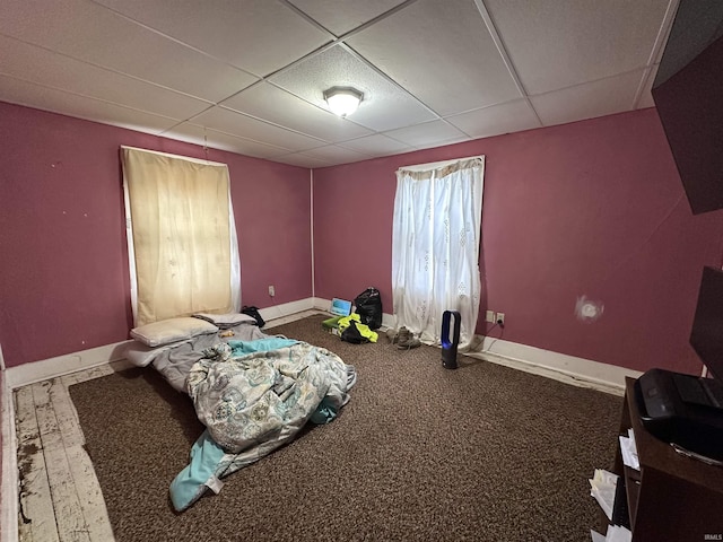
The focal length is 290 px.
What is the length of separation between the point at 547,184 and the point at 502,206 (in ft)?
1.31

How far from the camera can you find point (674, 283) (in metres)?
2.15

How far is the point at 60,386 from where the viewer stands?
232 cm

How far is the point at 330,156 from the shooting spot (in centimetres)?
365

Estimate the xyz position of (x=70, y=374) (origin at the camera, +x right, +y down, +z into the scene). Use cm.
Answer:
(-250, 89, 250)

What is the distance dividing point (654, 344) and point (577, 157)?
1597mm

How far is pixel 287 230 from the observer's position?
4191 millimetres

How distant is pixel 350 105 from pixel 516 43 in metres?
0.99

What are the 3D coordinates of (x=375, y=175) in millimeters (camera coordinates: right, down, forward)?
(182, -1233, 3760)

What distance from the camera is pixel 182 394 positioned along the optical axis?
2.25 metres

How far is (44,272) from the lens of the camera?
237 centimetres

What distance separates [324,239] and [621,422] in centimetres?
377

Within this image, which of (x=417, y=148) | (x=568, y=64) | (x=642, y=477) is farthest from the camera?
(x=417, y=148)

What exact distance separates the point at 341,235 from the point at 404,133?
1779 millimetres

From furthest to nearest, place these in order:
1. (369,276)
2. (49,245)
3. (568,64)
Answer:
(369,276) → (49,245) → (568,64)

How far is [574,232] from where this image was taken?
2.51 metres

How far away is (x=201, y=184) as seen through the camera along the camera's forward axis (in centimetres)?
316

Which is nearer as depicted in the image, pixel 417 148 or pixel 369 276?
pixel 417 148

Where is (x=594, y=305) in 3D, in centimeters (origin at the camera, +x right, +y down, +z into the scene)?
(198, 29, 246)

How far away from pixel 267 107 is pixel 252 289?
7.71ft

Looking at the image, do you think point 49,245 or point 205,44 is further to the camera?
point 49,245

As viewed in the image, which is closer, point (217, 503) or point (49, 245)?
point (217, 503)

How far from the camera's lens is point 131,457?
5.33 feet
